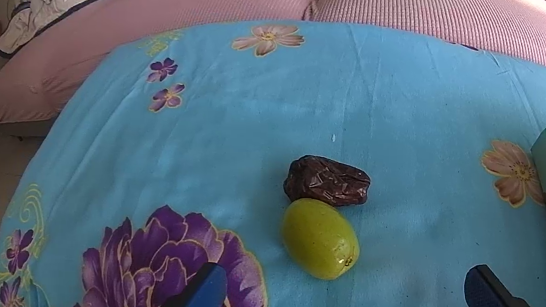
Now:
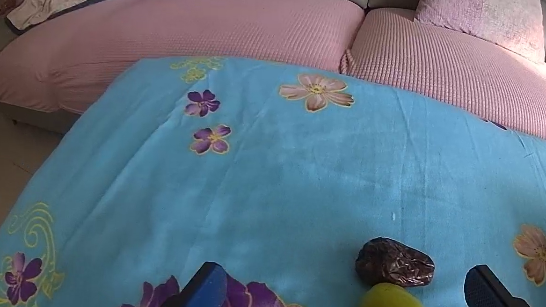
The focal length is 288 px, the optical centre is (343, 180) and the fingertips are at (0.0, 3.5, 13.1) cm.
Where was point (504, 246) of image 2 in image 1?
[469, 162]
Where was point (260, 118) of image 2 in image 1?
[211, 70]
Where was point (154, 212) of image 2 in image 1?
[116, 167]
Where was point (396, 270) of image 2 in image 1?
[318, 185]
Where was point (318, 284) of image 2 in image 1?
[249, 209]
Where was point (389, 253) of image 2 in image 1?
[310, 168]
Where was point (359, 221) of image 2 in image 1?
[296, 145]
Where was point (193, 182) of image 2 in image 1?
[149, 136]
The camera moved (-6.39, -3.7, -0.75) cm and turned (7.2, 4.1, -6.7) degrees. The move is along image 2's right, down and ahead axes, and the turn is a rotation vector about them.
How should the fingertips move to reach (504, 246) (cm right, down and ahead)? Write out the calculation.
In image 1: (469, 162)
Lens distortion: too large to triangulate
Depth ≈ 23.3 cm
Right of the camera ≈ 15.0 cm
Down from the camera ≈ 6.1 cm
From the fingertips = (right, down, depth) − fingertips = (15.0, 6.1, 23.3) − (0.0, 3.5, 13.1) = (15.0, 2.6, 10.2) cm
Between the fingers? no
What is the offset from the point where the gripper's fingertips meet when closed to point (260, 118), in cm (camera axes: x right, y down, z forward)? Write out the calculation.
In image 1: (211, 70)
Lens distortion: too large to triangulate
Depth ≈ 28.2 cm
Right of the camera ≈ -8.5 cm
Down from the camera ≈ -6.4 cm
From the fingertips = (right, down, depth) − fingertips = (-8.5, -6.4, 28.2) − (0.0, 3.5, 13.1) = (-8.5, -9.9, 15.1) cm
Between the fingers? no
